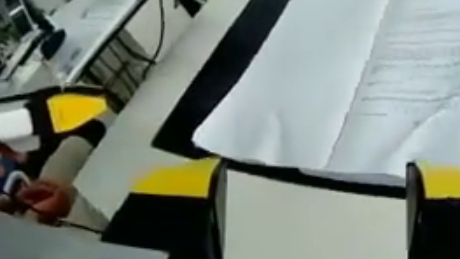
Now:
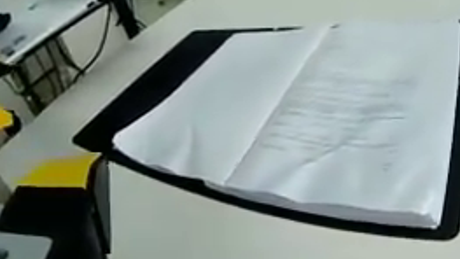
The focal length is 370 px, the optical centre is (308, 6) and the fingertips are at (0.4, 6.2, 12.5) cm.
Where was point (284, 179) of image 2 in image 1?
[392, 151]
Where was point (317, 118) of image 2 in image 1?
[415, 68]
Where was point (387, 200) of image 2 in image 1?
out of view
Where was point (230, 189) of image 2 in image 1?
[331, 174]
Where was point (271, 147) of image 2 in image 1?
[371, 114]
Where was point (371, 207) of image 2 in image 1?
out of view
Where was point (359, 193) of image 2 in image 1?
out of view
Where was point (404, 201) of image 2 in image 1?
out of view
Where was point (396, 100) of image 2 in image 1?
out of view
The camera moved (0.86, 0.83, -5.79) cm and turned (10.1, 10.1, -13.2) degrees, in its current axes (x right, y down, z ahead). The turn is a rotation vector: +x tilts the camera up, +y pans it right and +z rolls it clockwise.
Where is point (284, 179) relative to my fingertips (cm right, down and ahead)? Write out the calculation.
Match in image 1: (392, 151)
Lens distortion: large, but it has little effect on this depth
Corrected for the turn = (392, 151) rotated by (-10.1, -10.1, 13.2) degrees = (285, 238)
Disparity in y = 238 − 179 = 59 px
Pixels from centre = 238 − 6 = 232 px
Depth = (focal length × move down − pixels from centre × move ahead) / disparity = (370 × 0.83 − 232 × (-5.79)) / 59 = (307.1 − (-1343.28)) / 59 = 1650.38 / 59 = 28.0 cm
Right of the camera ≈ -2.0 cm
Down from the camera ≈ 14.2 cm
From the fingertips = (right, down, depth) − fingertips = (-2.0, 14.2, 28.0) − (0.4, 6.2, 12.5) = (-2.4, 8.0, 15.5) cm
Between the fingers? no
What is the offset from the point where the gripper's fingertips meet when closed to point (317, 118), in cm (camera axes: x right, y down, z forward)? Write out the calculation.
Match in image 1: (415, 68)
Lens distortion: small
Corrected for the turn = (415, 68) rotated by (-10.1, -10.1, 13.2) degrees = (326, 151)
Disparity in y = 151 − 118 = 33 px
Pixels from centre = 151 − 6 = 145 px
Depth = (focal length × move down − pixels from centre × move ahead) / disparity = (370 × 0.83 − 145 × (-5.79)) / 33 = (307.1 − (-839.55)) / 33 = 1146.65 / 33 = 34.7 cm
Right of the camera ≈ 0.8 cm
Down from the camera ≈ 10.8 cm
From the fingertips = (right, down, depth) − fingertips = (0.8, 10.8, 34.7) − (0.4, 6.2, 12.5) = (0.4, 4.6, 22.2) cm
Between the fingers? no
